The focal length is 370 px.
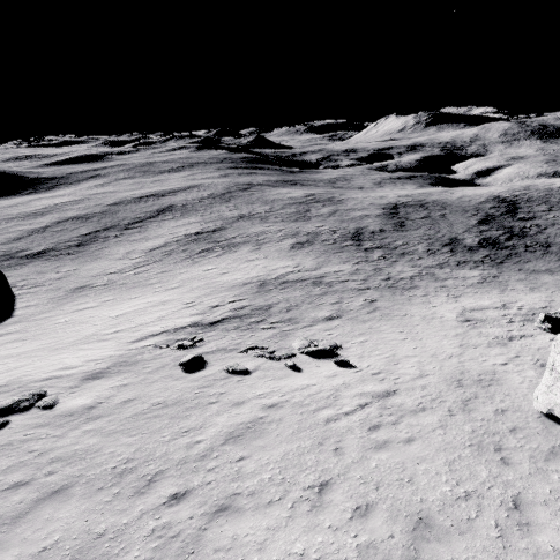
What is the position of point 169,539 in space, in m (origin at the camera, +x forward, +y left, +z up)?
(7.85, 2.14, -5.07)

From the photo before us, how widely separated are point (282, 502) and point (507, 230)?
49361 millimetres

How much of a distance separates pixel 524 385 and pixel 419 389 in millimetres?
3786

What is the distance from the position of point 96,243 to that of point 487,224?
57.5 m

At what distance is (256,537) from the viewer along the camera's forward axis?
7.66m

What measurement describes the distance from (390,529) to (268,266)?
30330 mm

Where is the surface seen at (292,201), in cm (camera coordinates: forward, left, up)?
(6904, -258, 1500)

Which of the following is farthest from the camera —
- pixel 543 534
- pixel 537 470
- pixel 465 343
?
pixel 465 343

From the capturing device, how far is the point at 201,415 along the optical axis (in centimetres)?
1245

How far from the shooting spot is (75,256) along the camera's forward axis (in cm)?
5357

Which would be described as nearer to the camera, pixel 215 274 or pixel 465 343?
pixel 465 343

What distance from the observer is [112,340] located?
22066mm

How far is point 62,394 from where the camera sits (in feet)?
49.3

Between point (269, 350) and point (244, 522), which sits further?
point (269, 350)

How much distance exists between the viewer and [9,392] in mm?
15644

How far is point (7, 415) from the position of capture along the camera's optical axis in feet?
44.7

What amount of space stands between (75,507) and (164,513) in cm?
208

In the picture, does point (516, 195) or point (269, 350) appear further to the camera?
point (516, 195)

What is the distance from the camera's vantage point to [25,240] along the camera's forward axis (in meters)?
63.3

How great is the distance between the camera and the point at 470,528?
7342mm

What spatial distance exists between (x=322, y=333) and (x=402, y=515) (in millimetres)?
12947

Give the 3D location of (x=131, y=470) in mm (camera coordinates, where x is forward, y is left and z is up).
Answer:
(10017, 3702, -4757)

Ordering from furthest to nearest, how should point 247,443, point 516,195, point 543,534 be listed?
1. point 516,195
2. point 247,443
3. point 543,534
